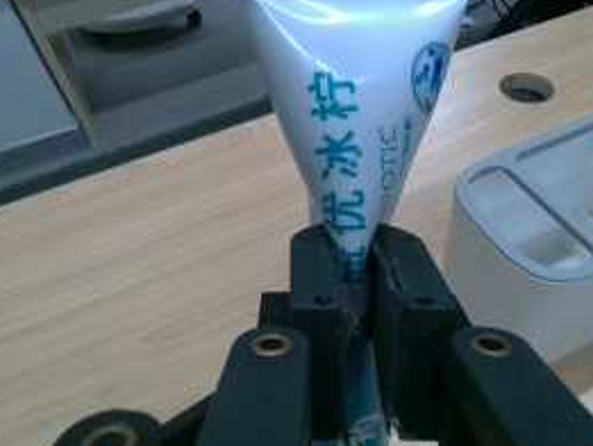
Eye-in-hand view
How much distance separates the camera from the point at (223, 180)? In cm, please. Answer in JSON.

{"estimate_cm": 41.3}

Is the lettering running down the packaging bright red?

No, the lettering is teal.

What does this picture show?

A black gripper is squeezing a white tube with teal Chinese lettering above a light wood table, with a white divided container to the right.

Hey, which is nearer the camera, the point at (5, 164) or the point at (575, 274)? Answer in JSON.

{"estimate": "point at (575, 274)"}

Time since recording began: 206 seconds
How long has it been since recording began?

It has been 206 seconds since recording began.

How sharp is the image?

Slightly soft and grainy

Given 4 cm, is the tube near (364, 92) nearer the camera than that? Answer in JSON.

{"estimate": false}

